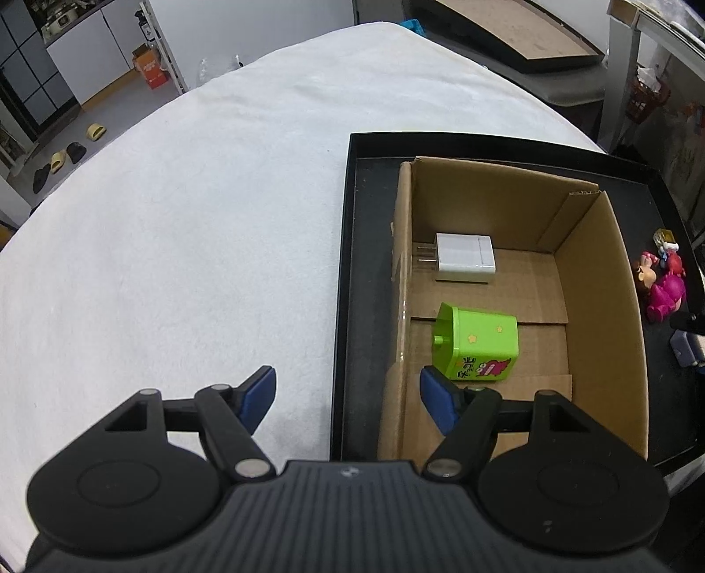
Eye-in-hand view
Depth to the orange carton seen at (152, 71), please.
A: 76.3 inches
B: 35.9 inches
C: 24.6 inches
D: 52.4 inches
D: 52.4 inches
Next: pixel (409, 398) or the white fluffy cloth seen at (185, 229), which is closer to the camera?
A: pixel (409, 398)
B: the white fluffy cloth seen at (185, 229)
A: pixel (409, 398)
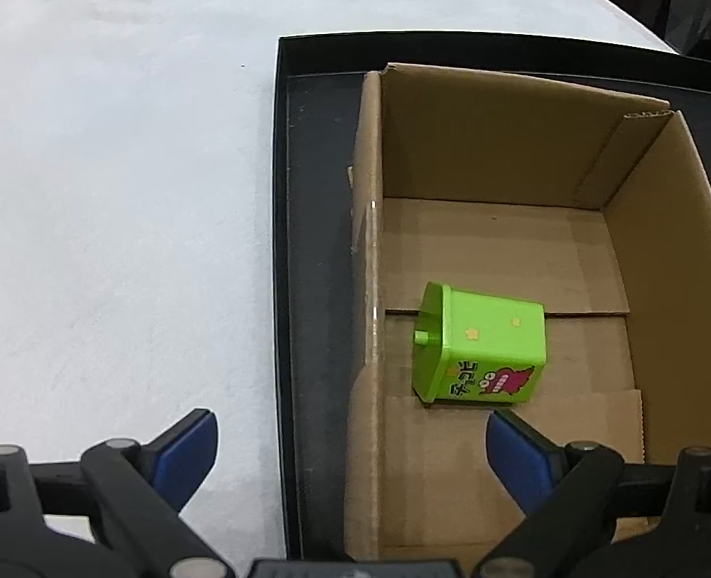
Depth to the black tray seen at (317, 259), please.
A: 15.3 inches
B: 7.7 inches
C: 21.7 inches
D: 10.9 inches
D: 10.9 inches
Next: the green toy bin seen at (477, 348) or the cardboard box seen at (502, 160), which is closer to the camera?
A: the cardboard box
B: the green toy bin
B: the green toy bin
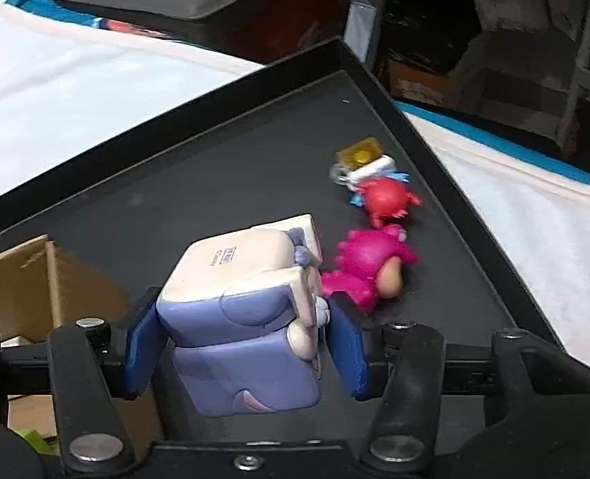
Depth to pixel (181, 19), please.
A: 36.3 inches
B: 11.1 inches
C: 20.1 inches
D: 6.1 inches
C: 20.1 inches
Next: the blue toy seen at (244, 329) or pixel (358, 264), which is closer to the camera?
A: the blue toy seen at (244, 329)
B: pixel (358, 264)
A: the blue toy seen at (244, 329)
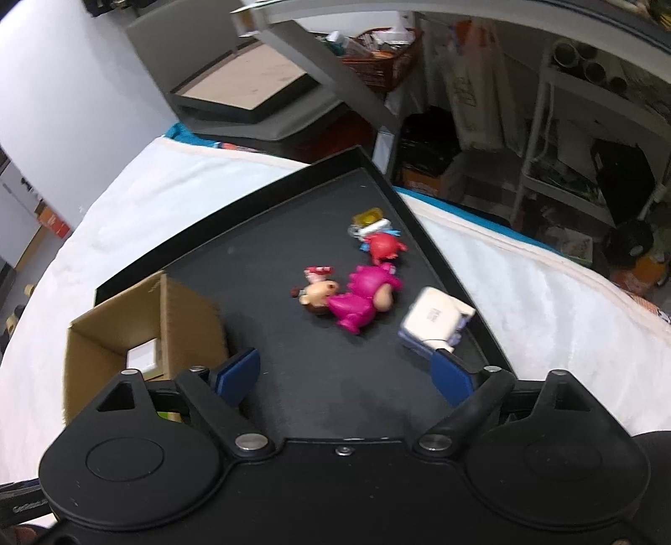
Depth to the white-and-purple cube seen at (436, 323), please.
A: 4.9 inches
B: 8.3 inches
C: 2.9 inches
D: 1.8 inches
B: 8.3 inches
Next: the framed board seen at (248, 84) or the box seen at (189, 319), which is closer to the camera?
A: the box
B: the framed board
A: the box
